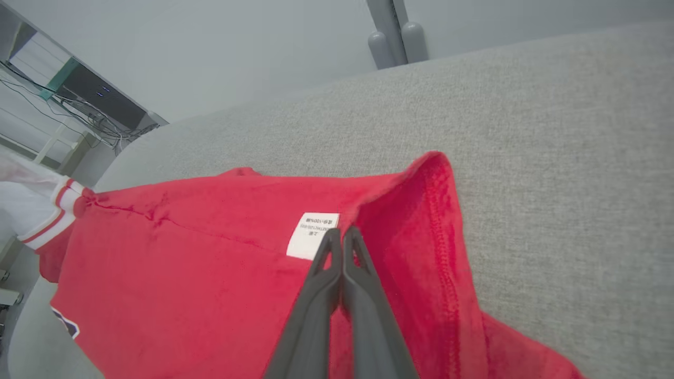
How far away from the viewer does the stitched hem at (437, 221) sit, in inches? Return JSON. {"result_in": 5.5}
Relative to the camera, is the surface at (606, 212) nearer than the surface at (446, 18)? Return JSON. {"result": true}
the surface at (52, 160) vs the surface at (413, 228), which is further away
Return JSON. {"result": "surface at (52, 160)"}
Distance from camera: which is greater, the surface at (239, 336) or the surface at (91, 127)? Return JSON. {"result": "surface at (91, 127)"}
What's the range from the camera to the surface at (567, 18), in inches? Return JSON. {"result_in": 15.4}
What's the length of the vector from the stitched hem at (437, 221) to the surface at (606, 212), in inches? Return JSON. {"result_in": 2.9}
